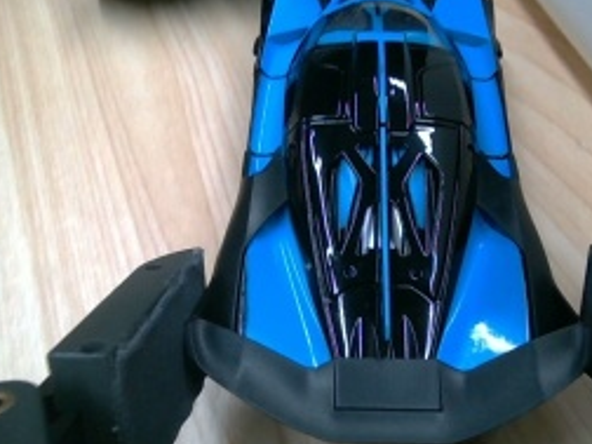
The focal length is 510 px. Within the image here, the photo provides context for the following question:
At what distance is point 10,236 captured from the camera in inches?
5.66

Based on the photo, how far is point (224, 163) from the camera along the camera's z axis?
0.496 ft

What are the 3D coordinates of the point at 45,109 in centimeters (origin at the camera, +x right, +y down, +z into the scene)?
(-7.7, -3.5, 16.9)

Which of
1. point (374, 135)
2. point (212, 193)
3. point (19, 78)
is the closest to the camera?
point (374, 135)

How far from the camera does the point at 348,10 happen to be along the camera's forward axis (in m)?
0.11

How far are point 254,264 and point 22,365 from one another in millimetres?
72

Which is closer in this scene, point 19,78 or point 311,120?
point 311,120

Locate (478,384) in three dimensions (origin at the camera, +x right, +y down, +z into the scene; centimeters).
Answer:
(2.6, 2.3, 7.1)

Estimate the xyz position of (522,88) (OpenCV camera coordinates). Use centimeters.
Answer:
(7.2, -4.3, 15.7)

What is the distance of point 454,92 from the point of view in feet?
0.31

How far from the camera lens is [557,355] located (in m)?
0.07

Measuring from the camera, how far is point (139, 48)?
0.18 m

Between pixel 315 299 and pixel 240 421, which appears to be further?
pixel 240 421

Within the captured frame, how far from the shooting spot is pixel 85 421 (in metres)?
0.07

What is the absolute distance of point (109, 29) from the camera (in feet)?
0.62

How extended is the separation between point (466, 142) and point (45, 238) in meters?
0.11

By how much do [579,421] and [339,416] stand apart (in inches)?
2.61

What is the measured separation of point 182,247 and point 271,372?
0.07 metres

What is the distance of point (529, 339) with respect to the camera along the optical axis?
75mm

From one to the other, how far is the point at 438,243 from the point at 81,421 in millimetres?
57

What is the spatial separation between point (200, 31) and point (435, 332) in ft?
0.48

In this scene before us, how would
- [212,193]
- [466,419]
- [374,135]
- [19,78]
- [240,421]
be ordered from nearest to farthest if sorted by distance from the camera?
1. [466,419]
2. [374,135]
3. [240,421]
4. [212,193]
5. [19,78]

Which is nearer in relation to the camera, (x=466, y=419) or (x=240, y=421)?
(x=466, y=419)
